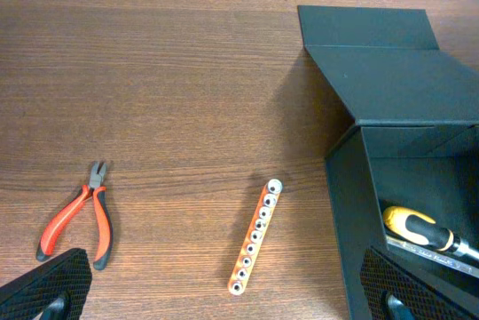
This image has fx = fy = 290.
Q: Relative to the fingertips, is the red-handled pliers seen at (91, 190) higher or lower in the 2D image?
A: The red-handled pliers seen at (91, 190) is higher in the 2D image.
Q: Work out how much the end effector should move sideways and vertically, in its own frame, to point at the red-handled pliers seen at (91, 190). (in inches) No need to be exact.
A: Go 6 inches left and 3 inches down.
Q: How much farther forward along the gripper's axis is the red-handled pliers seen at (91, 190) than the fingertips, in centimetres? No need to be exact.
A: 18 centimetres in the pointing direction.
